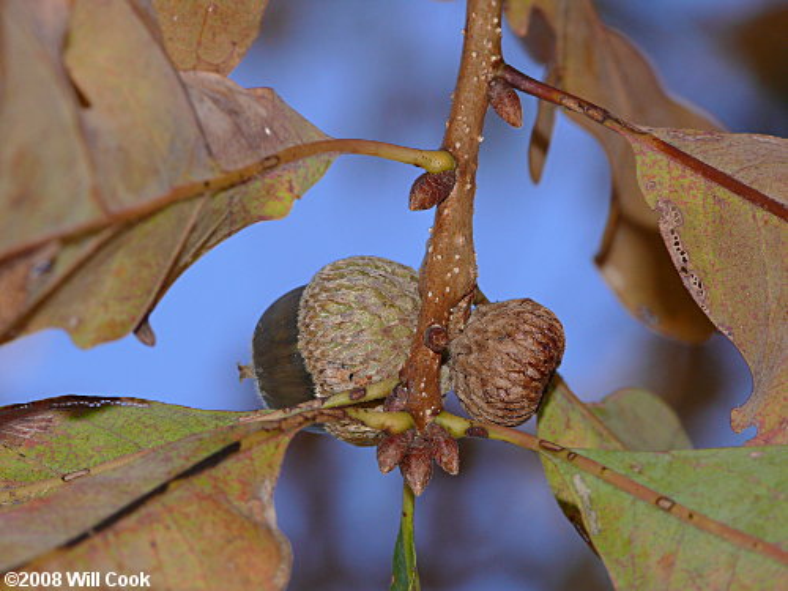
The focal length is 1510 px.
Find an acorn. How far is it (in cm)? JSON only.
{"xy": [338, 336], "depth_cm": 14.1}
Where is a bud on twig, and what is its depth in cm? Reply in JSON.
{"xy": [418, 465], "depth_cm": 11.9}
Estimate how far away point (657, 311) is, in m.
0.167
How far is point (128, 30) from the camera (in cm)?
10.0
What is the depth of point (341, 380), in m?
0.140
